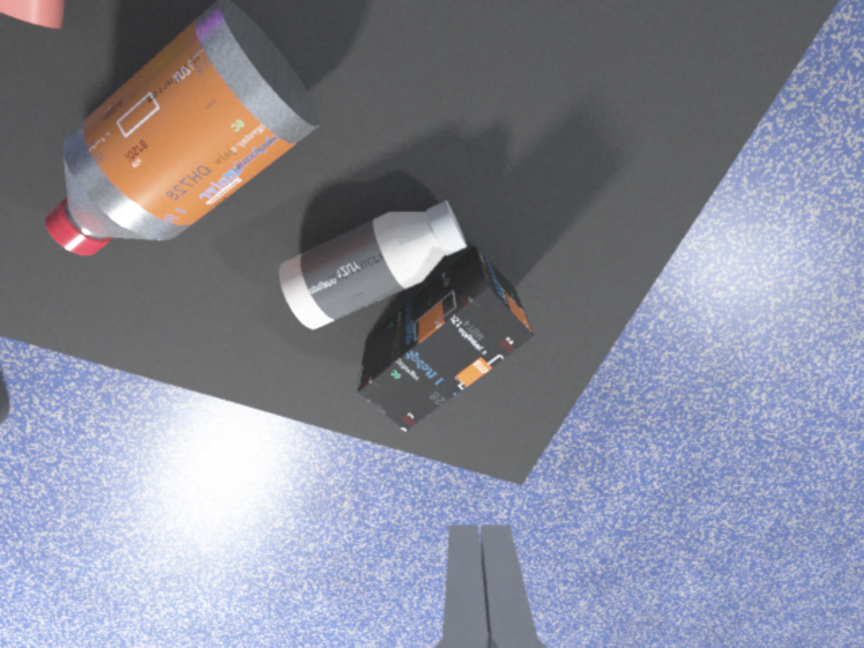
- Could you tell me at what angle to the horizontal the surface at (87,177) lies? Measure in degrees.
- 18°
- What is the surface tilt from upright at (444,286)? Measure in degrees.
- 0°
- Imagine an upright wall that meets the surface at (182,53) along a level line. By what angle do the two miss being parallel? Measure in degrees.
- 46°
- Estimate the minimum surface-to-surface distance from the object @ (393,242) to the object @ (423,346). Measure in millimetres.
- 11 mm
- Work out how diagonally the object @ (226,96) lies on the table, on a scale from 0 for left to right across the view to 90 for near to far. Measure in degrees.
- 34°
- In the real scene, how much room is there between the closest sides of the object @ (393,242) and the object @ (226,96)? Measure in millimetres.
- 50 mm
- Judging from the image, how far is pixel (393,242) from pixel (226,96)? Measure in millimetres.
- 110 mm
